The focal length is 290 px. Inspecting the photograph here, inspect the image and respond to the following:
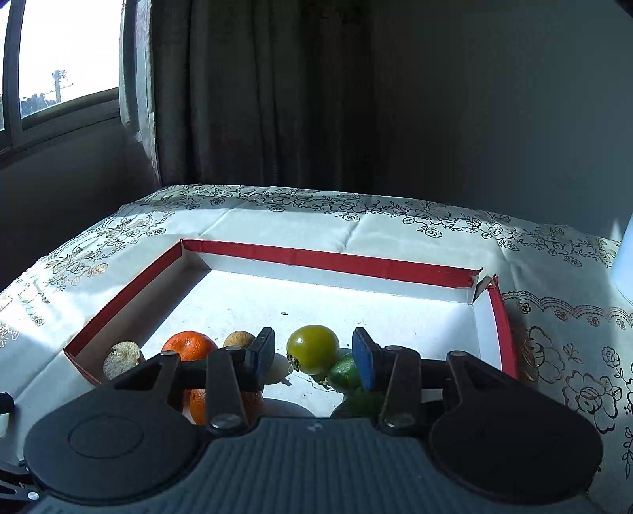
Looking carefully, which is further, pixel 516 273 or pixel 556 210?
pixel 556 210

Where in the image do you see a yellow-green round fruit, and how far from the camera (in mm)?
(313, 349), 190 mm

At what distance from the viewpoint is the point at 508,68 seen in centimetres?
69.4

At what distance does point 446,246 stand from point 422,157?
83.1 cm

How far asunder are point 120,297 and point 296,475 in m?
0.26

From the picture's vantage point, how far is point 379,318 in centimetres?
24.6

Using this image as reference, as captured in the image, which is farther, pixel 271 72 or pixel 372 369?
pixel 271 72

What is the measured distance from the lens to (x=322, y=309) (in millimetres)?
259

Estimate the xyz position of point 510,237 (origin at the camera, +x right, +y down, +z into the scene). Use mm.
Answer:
(300, -40, 378)

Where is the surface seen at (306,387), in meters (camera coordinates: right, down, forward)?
(-0.005, 0.086, 0.194)

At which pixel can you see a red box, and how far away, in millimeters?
(325, 259), 279 millimeters

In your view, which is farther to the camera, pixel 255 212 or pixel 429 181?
pixel 429 181

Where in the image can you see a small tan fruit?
(238, 339)

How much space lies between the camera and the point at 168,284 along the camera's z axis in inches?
11.54

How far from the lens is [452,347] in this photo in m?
0.21

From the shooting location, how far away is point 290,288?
28.3 cm

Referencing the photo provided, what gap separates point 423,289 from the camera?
0.26 metres

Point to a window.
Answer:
(59, 59)

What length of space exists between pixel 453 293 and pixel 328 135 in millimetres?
946

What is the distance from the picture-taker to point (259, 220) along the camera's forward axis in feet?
1.40

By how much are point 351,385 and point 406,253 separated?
0.21m
